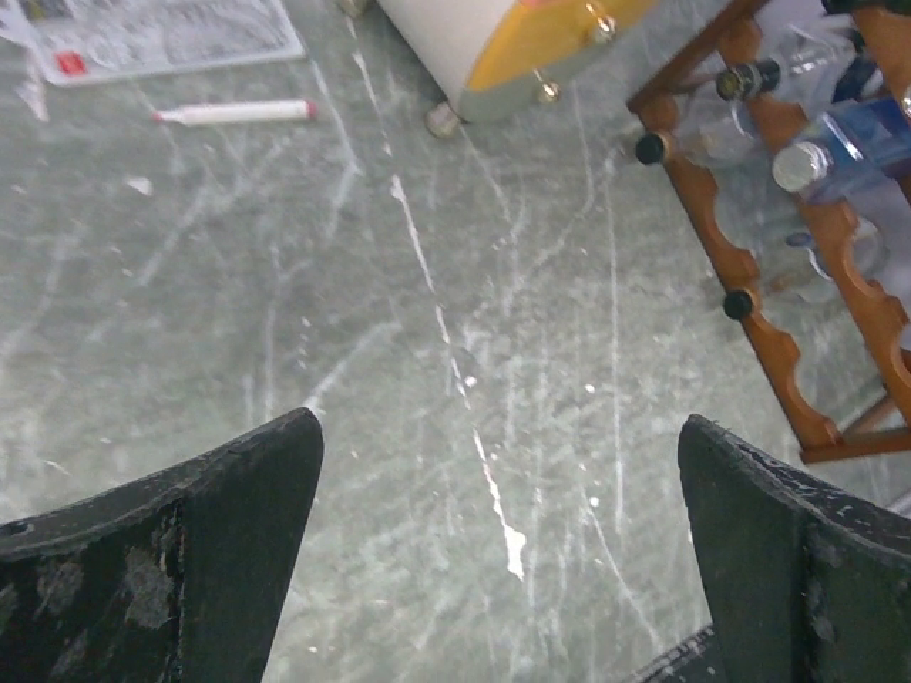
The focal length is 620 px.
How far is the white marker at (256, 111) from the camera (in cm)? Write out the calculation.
True span ≈ 11.2 cm
Edge pixels: (154, 117), (316, 108)
Span in the image = √((316 - 154)² + (117 - 108)²) = 162 px
Distance from the camera = focal length × true span / span in the image = 620 × 11.2 / 162 = 42.9 cm
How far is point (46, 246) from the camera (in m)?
0.364
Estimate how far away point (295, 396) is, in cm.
41.0
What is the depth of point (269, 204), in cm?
43.8
